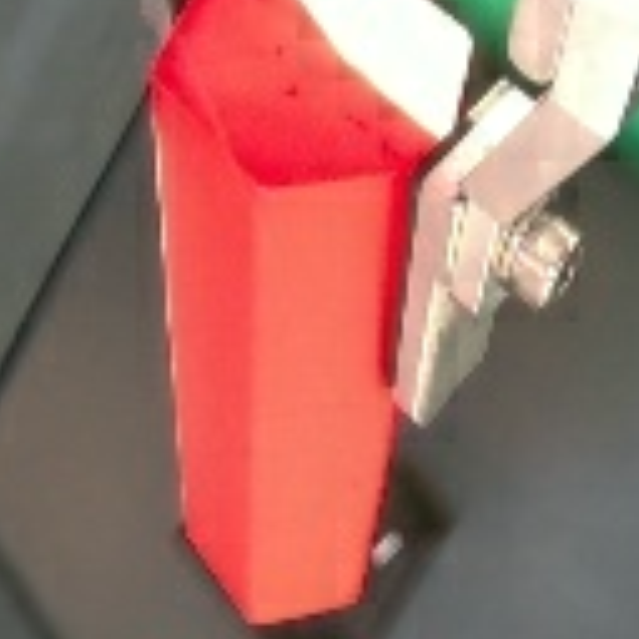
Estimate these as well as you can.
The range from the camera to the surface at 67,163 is 52 cm.
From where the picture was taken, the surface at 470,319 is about 12 cm away.
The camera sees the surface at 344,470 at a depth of 15 cm.
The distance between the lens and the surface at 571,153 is 10 cm.
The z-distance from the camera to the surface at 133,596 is 50 cm.
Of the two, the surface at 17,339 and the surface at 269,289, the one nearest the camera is the surface at 269,289.
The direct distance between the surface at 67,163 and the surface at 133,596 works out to 22 cm.
